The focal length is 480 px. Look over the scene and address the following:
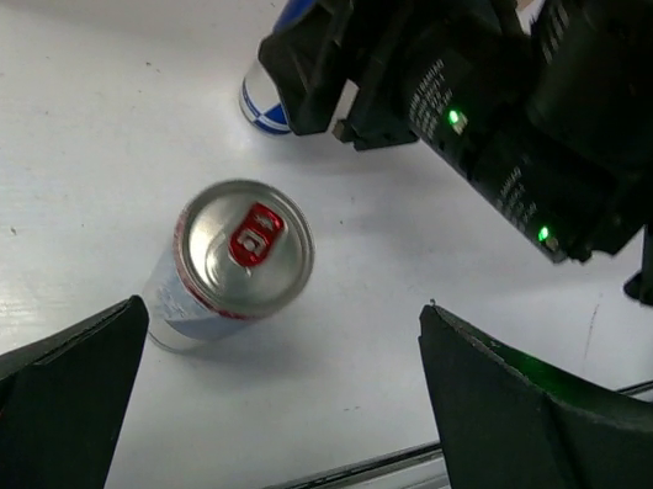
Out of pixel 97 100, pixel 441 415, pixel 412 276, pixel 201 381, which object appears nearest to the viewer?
pixel 441 415

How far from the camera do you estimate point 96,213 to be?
0.913 ft

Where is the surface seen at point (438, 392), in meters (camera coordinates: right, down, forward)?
(0.030, 0.040, 0.131)

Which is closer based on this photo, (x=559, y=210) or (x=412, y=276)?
(x=559, y=210)

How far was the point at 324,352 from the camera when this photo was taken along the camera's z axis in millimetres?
316

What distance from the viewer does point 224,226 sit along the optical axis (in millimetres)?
170

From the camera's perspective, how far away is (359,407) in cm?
31.5

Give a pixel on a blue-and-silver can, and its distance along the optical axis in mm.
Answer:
[264,96], 321 mm

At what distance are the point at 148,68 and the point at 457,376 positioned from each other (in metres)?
0.295

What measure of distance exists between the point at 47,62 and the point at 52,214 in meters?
0.101

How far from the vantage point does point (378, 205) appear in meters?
0.371

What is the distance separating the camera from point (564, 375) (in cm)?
9.4

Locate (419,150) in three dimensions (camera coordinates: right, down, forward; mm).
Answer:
(76, -77, 405)

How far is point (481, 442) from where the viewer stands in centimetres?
10.1

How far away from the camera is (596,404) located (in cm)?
7.6

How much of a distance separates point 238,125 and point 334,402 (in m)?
0.199

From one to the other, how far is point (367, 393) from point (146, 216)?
0.184 metres

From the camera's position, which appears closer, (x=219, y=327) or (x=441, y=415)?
(x=441, y=415)
